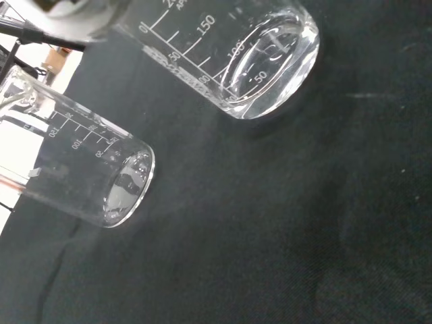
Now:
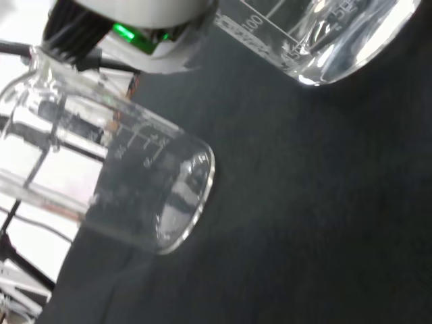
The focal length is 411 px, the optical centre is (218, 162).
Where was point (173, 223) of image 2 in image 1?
[119, 205]
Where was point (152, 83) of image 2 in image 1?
[97, 62]
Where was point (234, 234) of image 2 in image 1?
[167, 218]
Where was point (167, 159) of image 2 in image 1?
[116, 154]
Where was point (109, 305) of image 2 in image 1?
[58, 266]
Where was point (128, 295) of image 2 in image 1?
[76, 259]
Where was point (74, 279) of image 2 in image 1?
[18, 242]
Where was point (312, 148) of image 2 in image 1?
[225, 163]
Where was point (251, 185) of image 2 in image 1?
[181, 182]
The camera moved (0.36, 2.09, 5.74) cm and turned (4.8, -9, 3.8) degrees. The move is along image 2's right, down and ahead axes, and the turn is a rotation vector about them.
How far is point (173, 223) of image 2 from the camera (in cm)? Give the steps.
Same point in image 1: (119, 205)
Lens distortion: small
Without the rotation = (119, 205) rotated by (-4.8, 9, -3.8) degrees = (189, 243)
Parallax in y = 243 − 223 = 20 px
Pixels from centre = 243 − 162 = 81 px
Depth = (focal length × move down − pixels from centre × move ahead) / parallax = (411 × 2.09 − 81 × 5.74) / 20 = (858.99 − 464.94) / 20 = 394.05 / 20 = 19.7 cm
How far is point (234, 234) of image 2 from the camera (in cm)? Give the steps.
Same point in image 1: (167, 218)
Lens distortion: small
Without the rotation = (167, 218) rotated by (-4.8, 9, -3.8) degrees = (237, 254)
Parallax in y = 254 − 234 = 20 px
Pixels from centre = 254 − 162 = 92 px
Depth = (focal length × move down − pixels from centre × move ahead) / parallax = (411 × 2.09 − 92 × 5.74) / 20 = (858.99 − 528.08) / 20 = 330.91 / 20 = 16.5 cm
